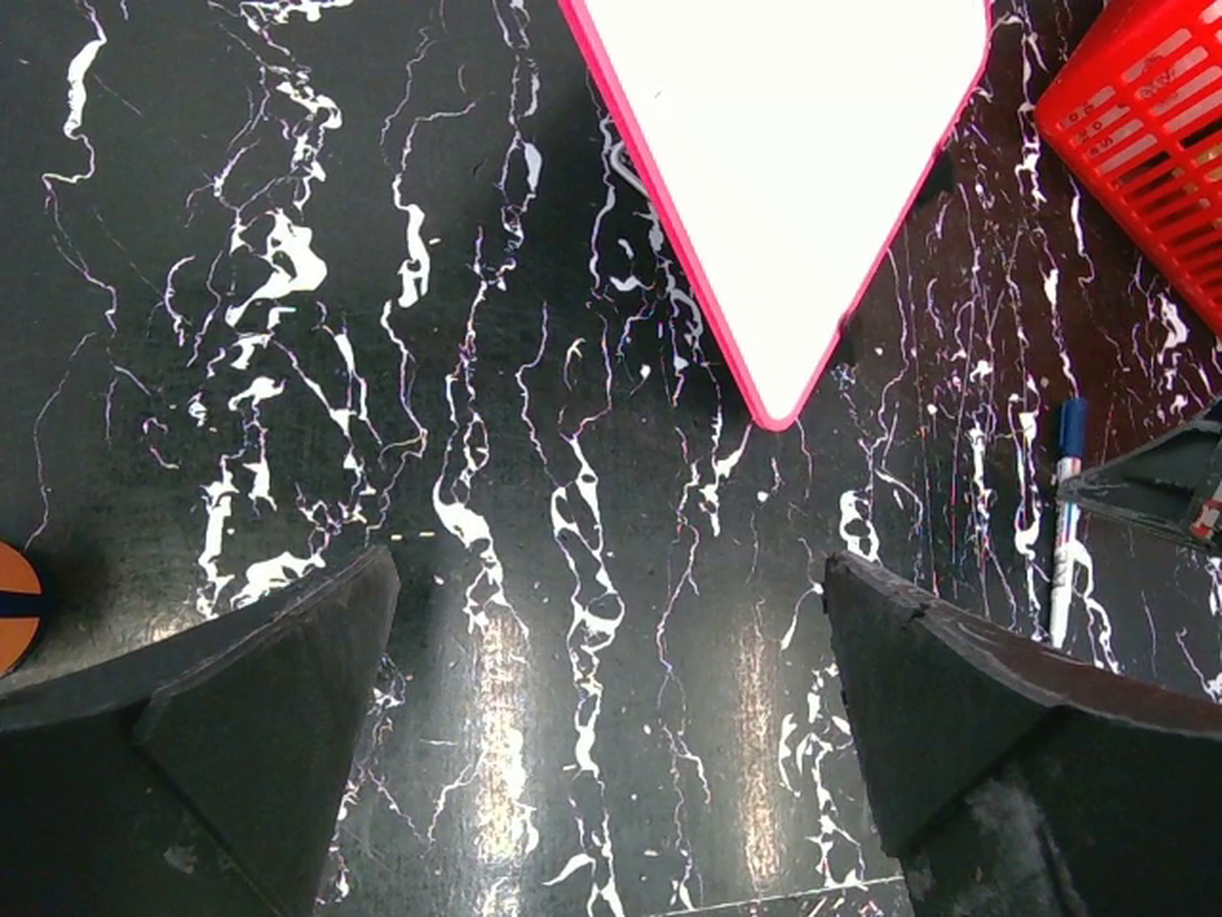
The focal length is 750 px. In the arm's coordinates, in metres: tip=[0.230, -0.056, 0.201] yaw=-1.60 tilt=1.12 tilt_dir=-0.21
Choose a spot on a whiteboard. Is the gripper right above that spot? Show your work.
Whiteboard: at (783, 123)
Going straight down, the gripper lands at: (451, 599)
Gap right in the image ~ 0.115 m
Gap up in the image ~ 0.203 m
Image right, in the arm's axes = (cos(yaw), sin(yaw)) = (cos(-1.60), sin(-1.60)) = (-0.029, -1.000)
Image up, in the arm's axes = (-sin(yaw), cos(yaw)) = (1.000, -0.029)
Move = gap right * image right + gap up * image up = 0.115 * (-0.029, -1.000) + 0.203 * (1.000, -0.029) = (0.200, -0.121) m
Target = tip + move = (0.230, -0.056) + (0.200, -0.121) = (0.430, -0.177) m
Distance to move = sqrt(0.200**2 + (-0.121)**2) = 0.234 m
Lined up (within 0.02 m)? 0.234 >= 0.02, so no
